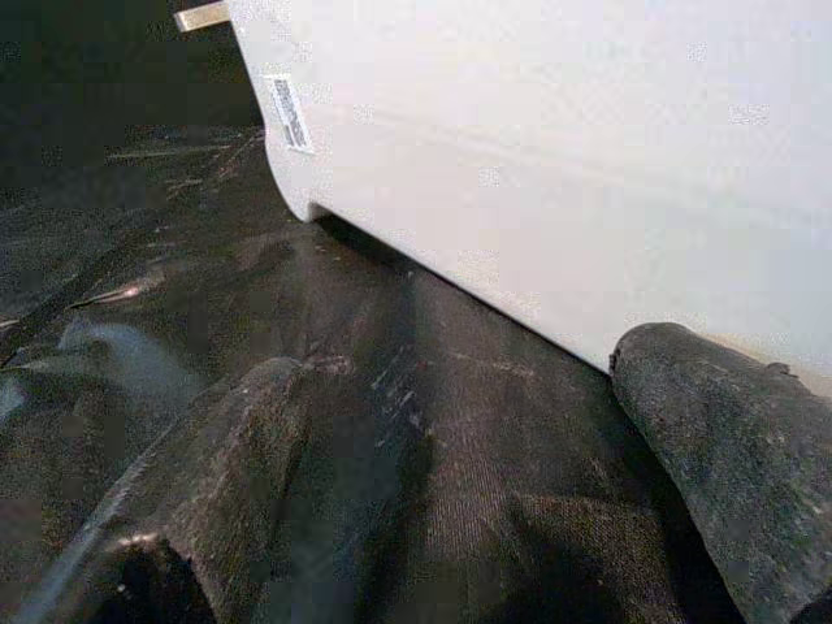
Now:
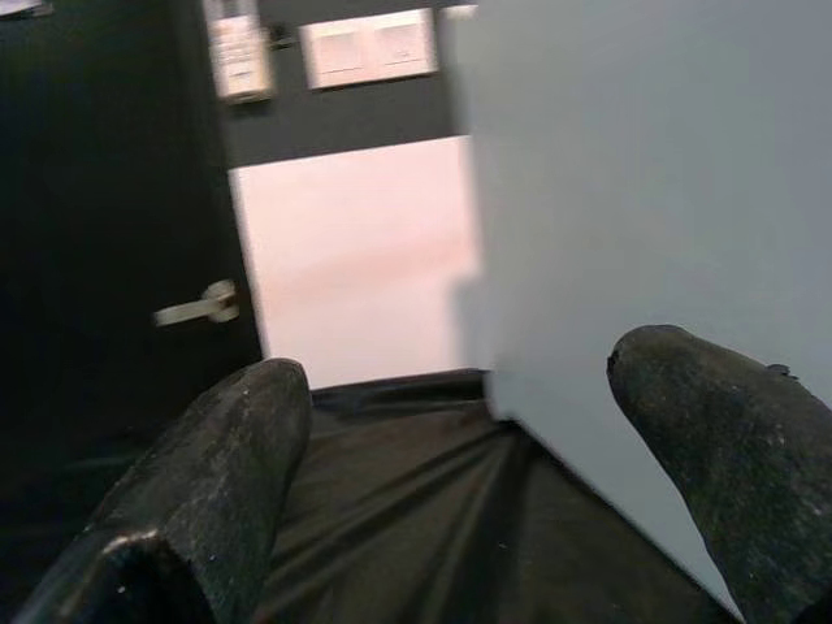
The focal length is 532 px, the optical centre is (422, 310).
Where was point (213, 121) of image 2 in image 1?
out of view
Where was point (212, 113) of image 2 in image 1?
out of view
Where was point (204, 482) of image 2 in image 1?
on the gripper
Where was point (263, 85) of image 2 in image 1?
out of view
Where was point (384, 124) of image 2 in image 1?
out of view
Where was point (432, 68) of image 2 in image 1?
out of view
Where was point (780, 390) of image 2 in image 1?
on the gripper
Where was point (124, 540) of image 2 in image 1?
on the gripper
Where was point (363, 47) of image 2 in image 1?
out of view
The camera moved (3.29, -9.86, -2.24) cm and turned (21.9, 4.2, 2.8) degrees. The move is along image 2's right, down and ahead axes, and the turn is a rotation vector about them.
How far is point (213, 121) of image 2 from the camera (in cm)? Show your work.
Match in image 1: out of view, so can't triangulate
Estimated depth: about 70.2 cm
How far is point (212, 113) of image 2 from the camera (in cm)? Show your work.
Match in image 1: out of view, so can't triangulate
Estimated depth: about 69.8 cm
